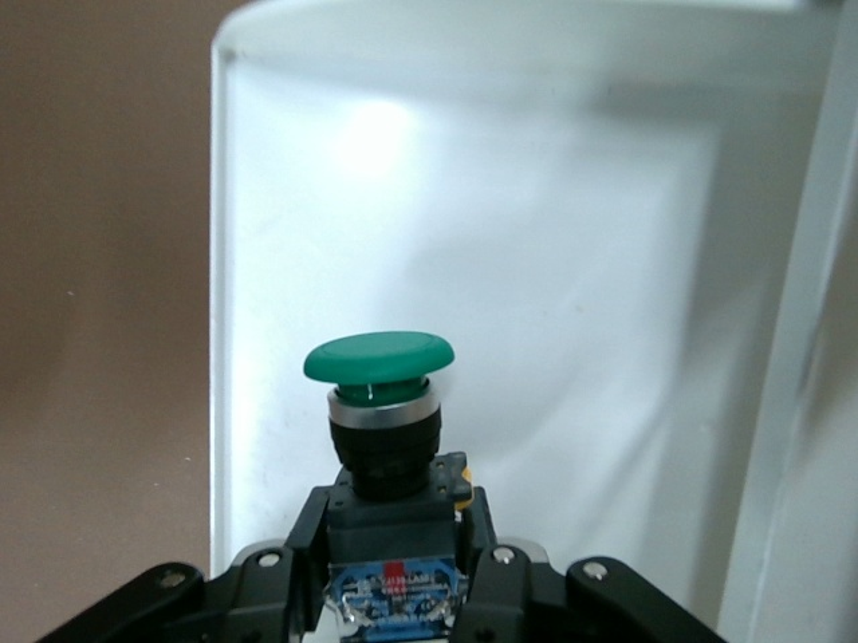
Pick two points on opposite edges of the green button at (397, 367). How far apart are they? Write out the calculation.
Real span ≈ 3.6 cm
Edge pixels: (306, 373), (449, 364)
Span in pixels = √((449 − 306)² + (373 − 364)²) = 143 px
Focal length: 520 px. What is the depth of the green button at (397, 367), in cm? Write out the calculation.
Depth = focal length × real span / span in pixels = 520 × 3.6 / 143 = 13.1 cm
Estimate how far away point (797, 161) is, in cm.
20.0
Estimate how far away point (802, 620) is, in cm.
22.1
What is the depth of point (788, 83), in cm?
19.2
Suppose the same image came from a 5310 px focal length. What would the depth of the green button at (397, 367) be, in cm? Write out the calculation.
Depth = focal length × real span / span in pixels = 5310 × 3.6 / 143 = 133.7 cm
